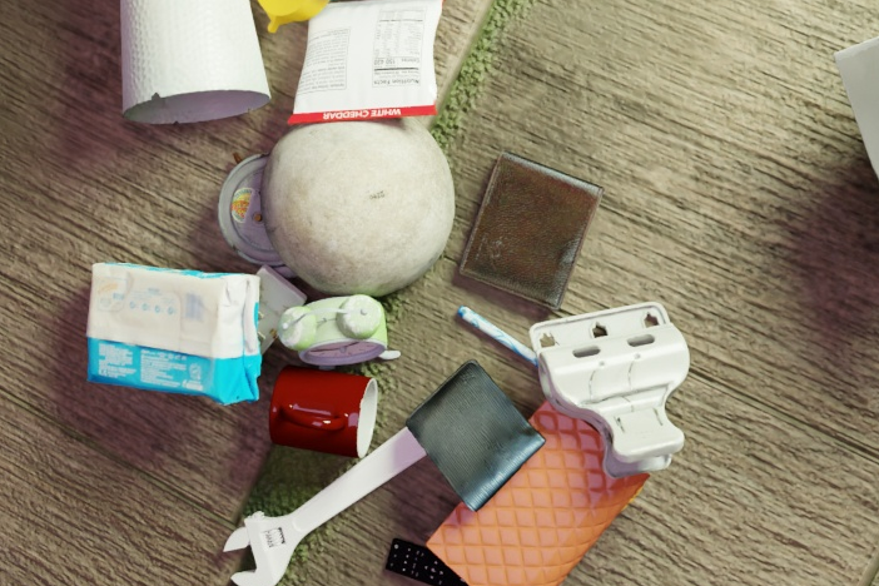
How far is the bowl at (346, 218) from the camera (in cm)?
100.2
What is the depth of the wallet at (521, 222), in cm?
102.5
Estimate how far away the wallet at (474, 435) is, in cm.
100.0
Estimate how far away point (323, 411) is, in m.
0.992
